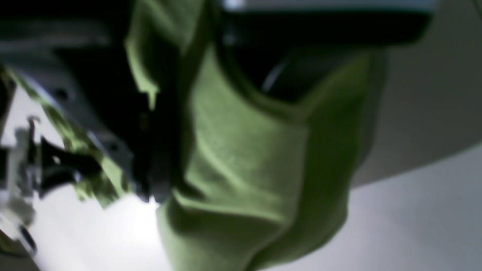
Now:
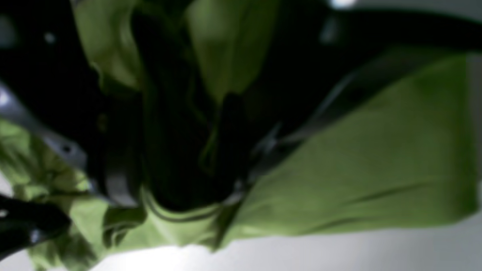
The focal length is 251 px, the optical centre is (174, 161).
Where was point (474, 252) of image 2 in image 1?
[342, 236]
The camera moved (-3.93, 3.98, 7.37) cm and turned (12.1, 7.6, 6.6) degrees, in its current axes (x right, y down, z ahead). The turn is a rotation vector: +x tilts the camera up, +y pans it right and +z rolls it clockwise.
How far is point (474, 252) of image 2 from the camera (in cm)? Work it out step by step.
In image 1: (342, 236)
Lens distortion: too large to triangulate
Depth by eye ≈ 12.2 cm
